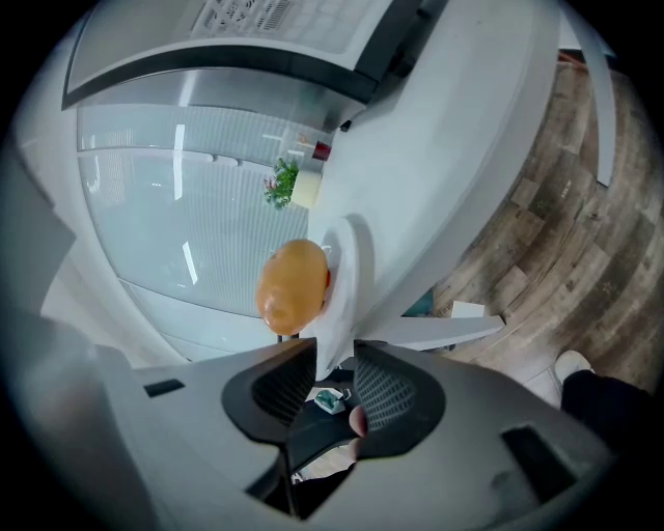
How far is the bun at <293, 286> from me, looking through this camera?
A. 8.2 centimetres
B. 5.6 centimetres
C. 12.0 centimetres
C. 12.0 centimetres
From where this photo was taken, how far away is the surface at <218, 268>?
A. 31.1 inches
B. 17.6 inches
A. 31.1 inches
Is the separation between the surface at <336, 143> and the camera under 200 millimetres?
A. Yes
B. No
B. No
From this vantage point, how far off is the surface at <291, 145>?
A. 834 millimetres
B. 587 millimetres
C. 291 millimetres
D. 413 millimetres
D. 413 millimetres
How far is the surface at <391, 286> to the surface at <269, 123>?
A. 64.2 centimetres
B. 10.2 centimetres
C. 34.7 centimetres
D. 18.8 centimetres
A. 64.2 centimetres
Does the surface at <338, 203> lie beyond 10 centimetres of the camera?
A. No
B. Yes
B. Yes
